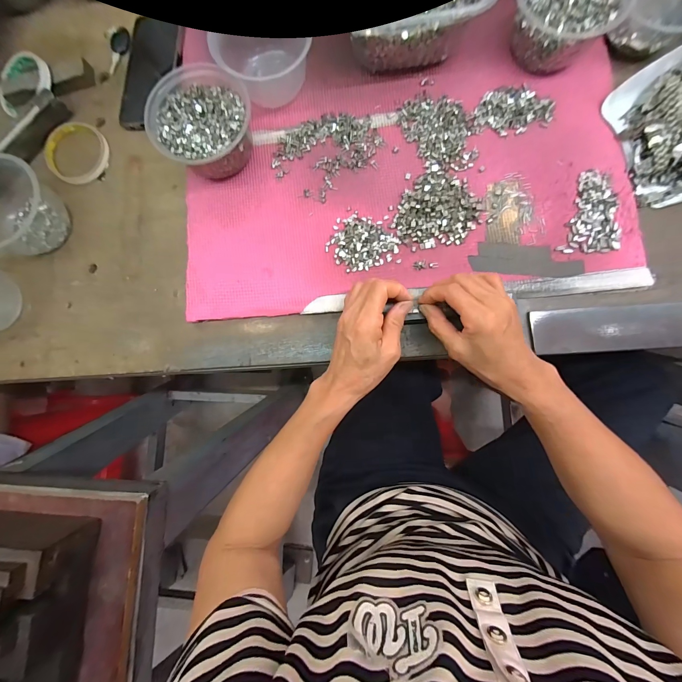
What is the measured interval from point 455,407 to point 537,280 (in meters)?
0.75

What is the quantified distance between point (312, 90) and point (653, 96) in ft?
1.28

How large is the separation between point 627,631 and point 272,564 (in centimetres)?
28.9

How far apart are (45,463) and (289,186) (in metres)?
0.63

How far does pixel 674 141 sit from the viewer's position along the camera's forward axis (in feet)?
1.08

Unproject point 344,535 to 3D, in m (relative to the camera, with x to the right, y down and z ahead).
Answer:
(0.005, 0.262, 0.413)

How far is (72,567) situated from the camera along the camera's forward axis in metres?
0.36

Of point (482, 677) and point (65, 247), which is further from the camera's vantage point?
point (65, 247)

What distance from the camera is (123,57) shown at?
43.1cm

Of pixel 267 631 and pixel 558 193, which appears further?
pixel 558 193

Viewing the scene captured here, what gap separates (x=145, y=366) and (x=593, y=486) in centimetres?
49.6

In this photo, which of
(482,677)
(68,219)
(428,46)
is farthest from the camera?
(68,219)

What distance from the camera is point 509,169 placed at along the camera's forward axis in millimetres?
362

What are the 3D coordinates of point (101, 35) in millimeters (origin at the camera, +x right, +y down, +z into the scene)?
(-343, -439, 441)

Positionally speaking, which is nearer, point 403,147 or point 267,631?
point 267,631

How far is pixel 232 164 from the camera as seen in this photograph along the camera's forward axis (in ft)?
1.18

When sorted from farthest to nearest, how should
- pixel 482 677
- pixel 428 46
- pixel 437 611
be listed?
pixel 428 46 > pixel 437 611 > pixel 482 677

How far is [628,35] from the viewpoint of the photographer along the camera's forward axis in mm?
356

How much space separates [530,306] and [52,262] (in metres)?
0.60

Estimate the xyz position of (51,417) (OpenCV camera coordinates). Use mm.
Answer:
(-789, 208, 838)

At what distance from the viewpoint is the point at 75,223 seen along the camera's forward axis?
40.8 cm

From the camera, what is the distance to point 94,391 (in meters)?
1.11

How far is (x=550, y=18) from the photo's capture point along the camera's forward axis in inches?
13.05
